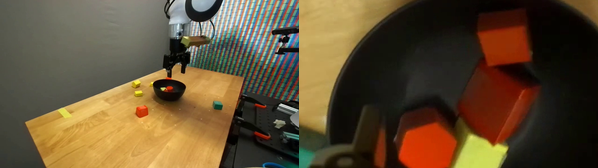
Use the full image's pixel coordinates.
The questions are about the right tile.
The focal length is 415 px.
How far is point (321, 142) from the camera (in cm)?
29.3
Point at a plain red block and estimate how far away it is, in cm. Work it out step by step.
Pixel: (506, 47)
Edges: (500, 11), (507, 64)
Apparent size = √((507 − 500)² + (64 − 11)²) = 53 px
Actual size ≈ 3.4 cm
Depth = focal length × actual size / apparent size = 415 × 3.4 / 53 = 26.6 cm
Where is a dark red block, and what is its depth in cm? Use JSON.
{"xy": [487, 101], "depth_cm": 27.0}
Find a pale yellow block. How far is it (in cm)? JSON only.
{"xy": [479, 161], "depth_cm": 27.3}
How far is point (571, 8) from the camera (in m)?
0.210
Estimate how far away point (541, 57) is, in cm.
26.8
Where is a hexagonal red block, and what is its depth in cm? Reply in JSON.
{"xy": [427, 150], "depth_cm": 26.9}
